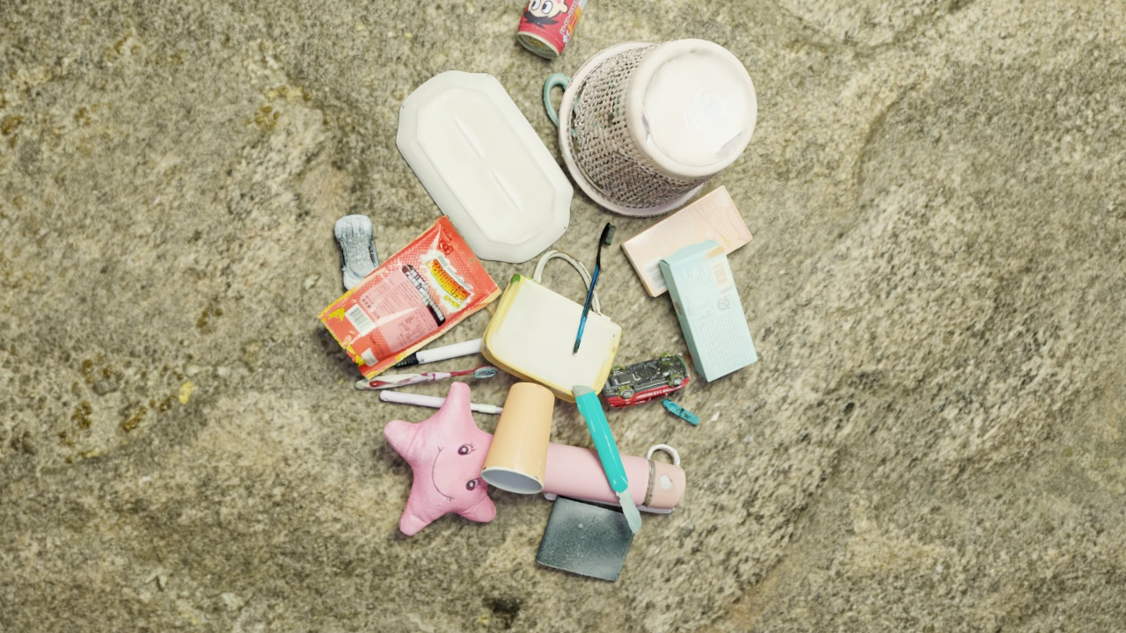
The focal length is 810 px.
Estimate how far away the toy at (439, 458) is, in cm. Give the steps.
Edge pixels: (455, 381), (479, 522)
Real size across the line of sight ≈ 18.3 cm
Size in the image = √((479 - 455)² + (522 - 381)²) = 143 px
Distance from the camera = focal length × real size / size in the image = 810 × 18.3 / 143 = 103.7 cm
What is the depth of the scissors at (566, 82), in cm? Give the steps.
Edge pixels: (632, 42), (554, 125)
Real size across the line of sight ≈ 15.0 cm
Size in the image = √((632 - 554)² + (125 - 42)²) = 114 px
Distance from the camera = focal length × real size / size in the image = 810 × 15.0 / 114 = 106.6 cm
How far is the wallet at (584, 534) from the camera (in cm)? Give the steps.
Edge pixels: (544, 529), (628, 549)
Real size across the line of sight ≈ 11.5 cm
Size in the image = √((628 - 544)² + (549 - 529)²) = 86 px
Distance from the camera = focal length × real size / size in the image = 810 × 11.5 / 86 = 108.3 cm
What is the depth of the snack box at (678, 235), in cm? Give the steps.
Edge pixels: (635, 271), (738, 210)
Real size across the line of sight ≈ 15.9 cm
Size in the image = √((738 - 635)² + (271 - 210)²) = 120 px
Distance from the camera = focal length × real size / size in the image = 810 × 15.9 / 120 = 107.3 cm
